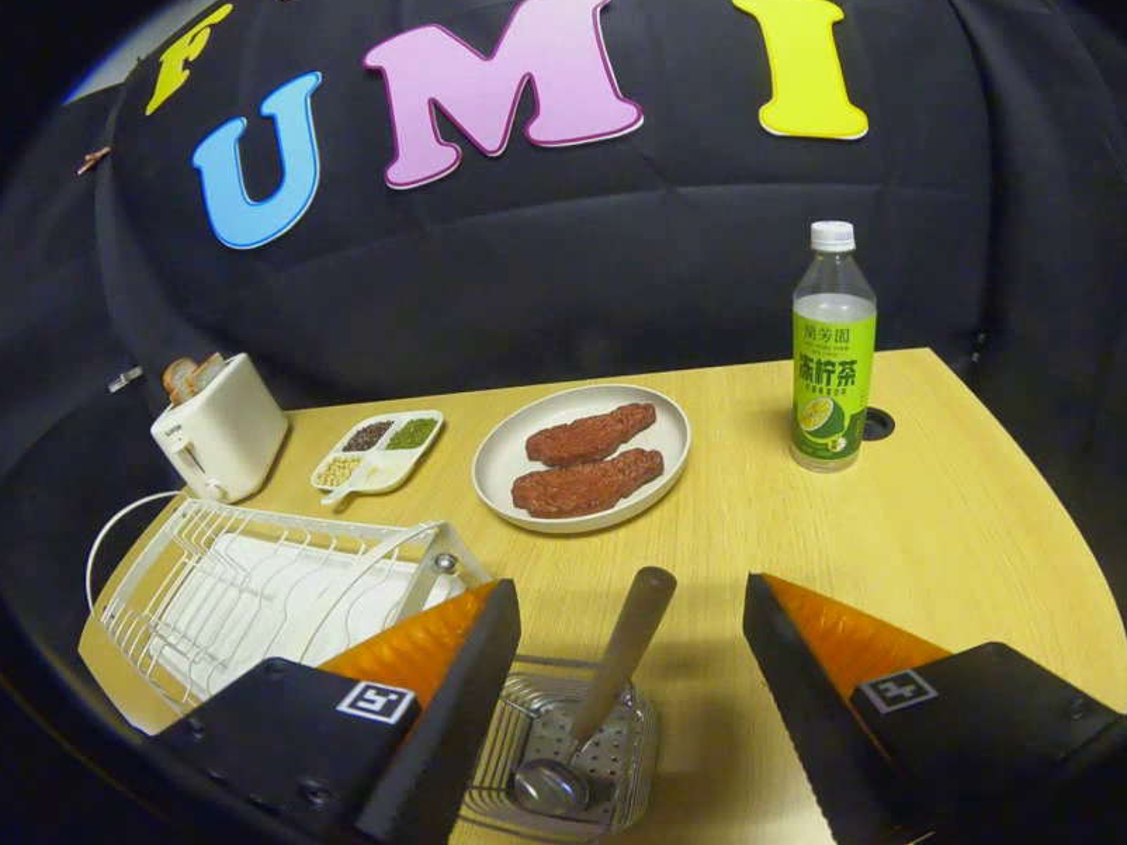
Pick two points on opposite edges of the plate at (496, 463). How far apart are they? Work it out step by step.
Real size ≈ 19.5 cm
Opposite edges: (474, 487), (689, 433)
Size in pixels = √((689 - 474)² + (487 - 433)²) = 222 px
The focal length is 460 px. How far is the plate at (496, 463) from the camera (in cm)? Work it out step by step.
Depth = focal length × real size / size in pixels = 460 × 19.5 / 222 = 40.4 cm
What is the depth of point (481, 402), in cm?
55.6
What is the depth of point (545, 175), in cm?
50.2
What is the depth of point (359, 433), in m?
0.510
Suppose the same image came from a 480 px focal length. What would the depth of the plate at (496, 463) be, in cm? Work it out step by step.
Depth = focal length × real size / size in pixels = 480 × 19.5 / 222 = 42.2 cm
